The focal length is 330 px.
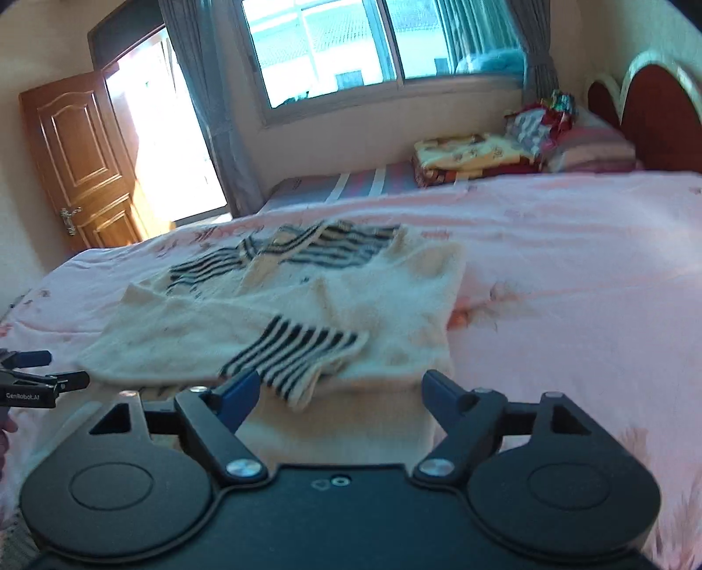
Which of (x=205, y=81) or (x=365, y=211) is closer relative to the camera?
(x=365, y=211)

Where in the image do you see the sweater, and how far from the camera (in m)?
[373, 298], 0.264 m

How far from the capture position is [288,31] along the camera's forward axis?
143.8 centimetres

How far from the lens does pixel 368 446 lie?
0.17 meters

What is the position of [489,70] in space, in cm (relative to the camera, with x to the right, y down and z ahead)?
(85.4, -133.7, 141.9)

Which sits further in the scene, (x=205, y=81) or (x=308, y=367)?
(x=205, y=81)

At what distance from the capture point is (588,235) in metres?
0.28

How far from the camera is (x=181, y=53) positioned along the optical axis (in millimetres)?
1280

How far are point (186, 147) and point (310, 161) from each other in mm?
1598

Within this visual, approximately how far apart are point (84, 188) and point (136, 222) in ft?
1.69

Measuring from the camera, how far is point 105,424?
6.6 cm

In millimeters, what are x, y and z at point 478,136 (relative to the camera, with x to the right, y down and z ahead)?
(664, -801, 1362)

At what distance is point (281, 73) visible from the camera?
5.276ft

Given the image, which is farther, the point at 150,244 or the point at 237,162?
the point at 237,162

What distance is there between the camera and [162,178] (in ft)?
7.47

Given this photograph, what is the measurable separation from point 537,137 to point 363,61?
111.6 cm

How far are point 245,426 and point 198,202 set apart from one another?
10.010 ft

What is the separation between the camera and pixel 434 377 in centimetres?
12.4
